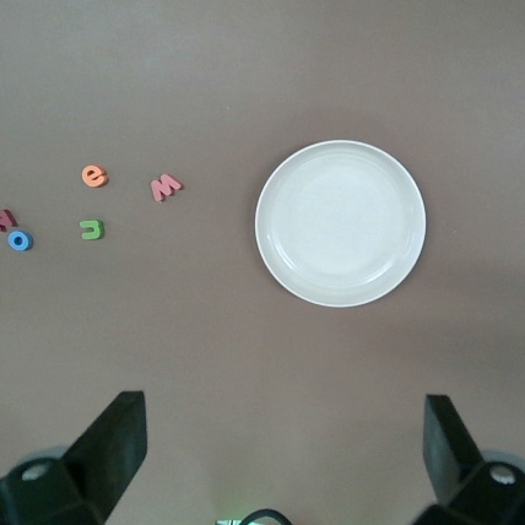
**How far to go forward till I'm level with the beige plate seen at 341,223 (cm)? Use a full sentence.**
In the pointing direction, the distance still to close between the jaws and the beige plate seen at 341,223 is 41 cm.

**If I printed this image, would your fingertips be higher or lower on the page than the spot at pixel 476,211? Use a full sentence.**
In the image, the fingertips appear lower than the spot at pixel 476,211.

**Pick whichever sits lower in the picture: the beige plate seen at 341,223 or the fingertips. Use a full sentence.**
The fingertips are lower in the picture.

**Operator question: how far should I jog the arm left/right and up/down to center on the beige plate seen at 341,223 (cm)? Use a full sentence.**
The planar move that aligns the end effector with the beige plate seen at 341,223 is 4 cm to the right and 2 cm up.

